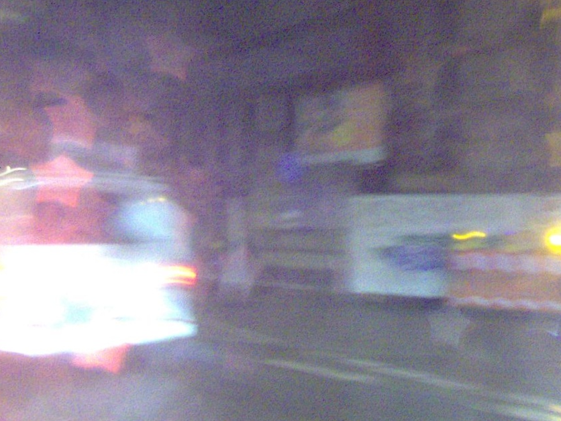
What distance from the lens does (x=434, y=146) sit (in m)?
22.5

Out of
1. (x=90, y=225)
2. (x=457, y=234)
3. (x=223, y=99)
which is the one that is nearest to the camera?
(x=90, y=225)

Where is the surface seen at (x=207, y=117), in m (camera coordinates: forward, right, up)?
(34.53, -3.60, 4.54)

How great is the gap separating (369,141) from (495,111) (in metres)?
5.82

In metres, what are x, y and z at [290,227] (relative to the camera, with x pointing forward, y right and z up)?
(13.86, 0.22, -0.33)

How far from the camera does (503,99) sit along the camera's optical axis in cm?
2048

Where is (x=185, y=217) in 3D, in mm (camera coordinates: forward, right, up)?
(6924, -932, -71)

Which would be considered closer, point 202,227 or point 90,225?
point 90,225

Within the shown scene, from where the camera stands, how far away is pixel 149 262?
21.2 feet

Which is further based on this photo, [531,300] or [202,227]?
[531,300]

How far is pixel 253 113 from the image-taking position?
92.4 ft

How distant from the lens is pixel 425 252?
11.6m

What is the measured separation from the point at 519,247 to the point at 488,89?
1167cm

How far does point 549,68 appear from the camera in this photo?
2273cm

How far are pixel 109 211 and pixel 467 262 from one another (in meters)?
6.53

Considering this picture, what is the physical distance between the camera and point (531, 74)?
63.5 feet

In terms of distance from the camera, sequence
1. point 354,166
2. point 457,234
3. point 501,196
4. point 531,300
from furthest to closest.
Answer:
point 501,196, point 354,166, point 457,234, point 531,300

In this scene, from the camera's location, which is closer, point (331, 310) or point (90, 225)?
point (90, 225)

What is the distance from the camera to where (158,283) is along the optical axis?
6.49 meters

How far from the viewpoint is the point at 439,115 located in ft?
70.0

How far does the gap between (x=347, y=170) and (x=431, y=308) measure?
4764 mm

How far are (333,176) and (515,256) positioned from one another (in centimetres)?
593

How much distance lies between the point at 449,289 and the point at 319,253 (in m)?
5.39
